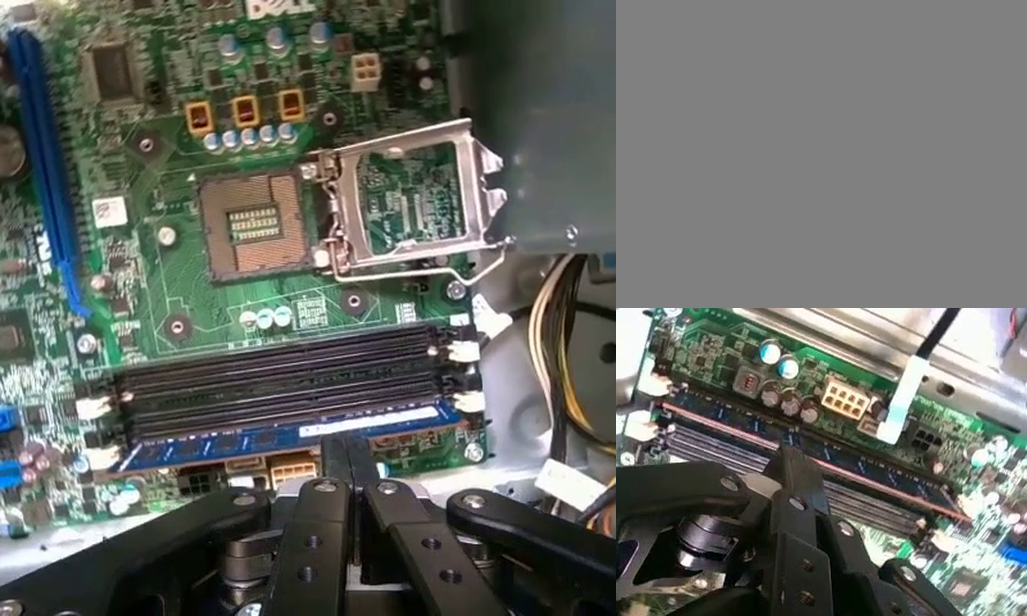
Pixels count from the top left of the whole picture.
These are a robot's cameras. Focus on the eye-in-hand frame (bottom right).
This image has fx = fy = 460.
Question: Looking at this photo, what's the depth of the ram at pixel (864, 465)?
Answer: 19.8 centimetres

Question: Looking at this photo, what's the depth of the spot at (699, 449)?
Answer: 20.2 centimetres

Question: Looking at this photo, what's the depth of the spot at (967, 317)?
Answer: 21.3 centimetres

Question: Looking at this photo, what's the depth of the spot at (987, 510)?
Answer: 23.8 centimetres

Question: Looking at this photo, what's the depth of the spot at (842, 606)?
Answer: 9.8 centimetres

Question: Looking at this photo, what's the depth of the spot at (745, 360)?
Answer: 19.4 centimetres

